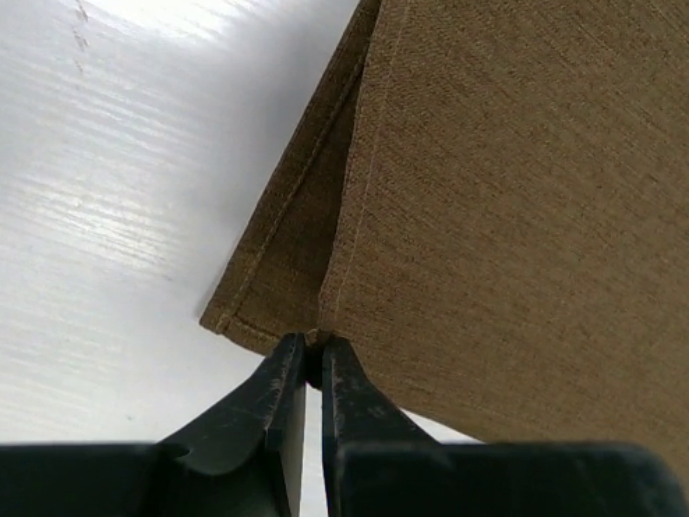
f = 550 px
Question: Does the camera see the surface at <329, 123> at a greater distance than the surface at <659, 304>?
A) No B) Yes
Answer: A) No

Question: I'd like the distance from the camera to the surface at <172, 219>.
A) 187 mm B) 278 mm
Answer: A) 187 mm

Question: What distance is the surface at <501, 92> from the camera at?
A) 96 mm B) 378 mm C) 191 mm D) 49 mm
Answer: C) 191 mm

Question: Need depth of the surface at <335, 63> from the camera.
A) 40 mm B) 178 mm C) 84 mm
Answer: B) 178 mm

Question: 300 mm — is the surface at <288, 141> closer than that to the camera?
A) No B) Yes
Answer: B) Yes

Question: What's the 3D distance the surface at <335, 63> to the surface at <659, 304>?
A) 262 mm B) 172 mm
Answer: B) 172 mm

Question: Depth estimate for the surface at <151, 176>, please.
A) 181 mm B) 87 mm
Answer: A) 181 mm

